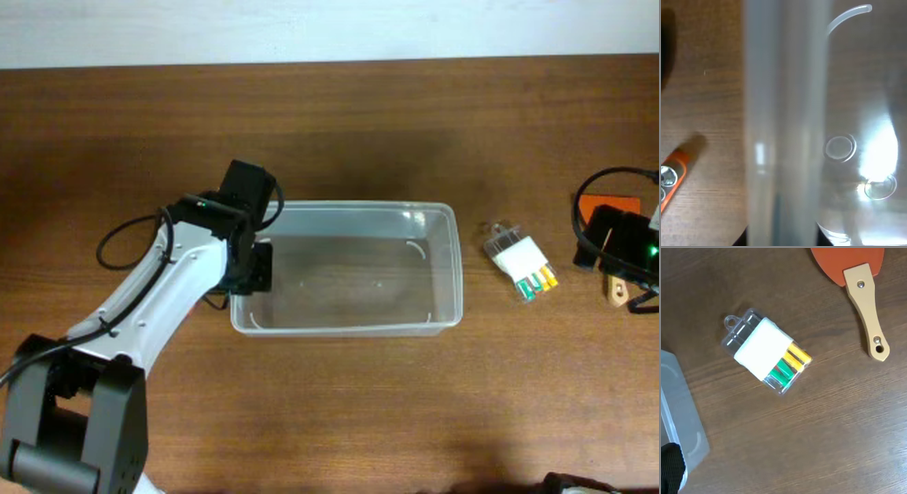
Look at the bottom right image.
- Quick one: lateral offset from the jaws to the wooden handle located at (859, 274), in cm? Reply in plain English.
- Centering the tool tip on the wooden handle located at (859, 274) calls for a sideways translation of 8.5cm to the right.
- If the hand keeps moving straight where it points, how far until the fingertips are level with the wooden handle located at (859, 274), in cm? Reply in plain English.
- The approach-axis offset between the TCP and the wooden handle located at (859, 274) is 26.6cm.
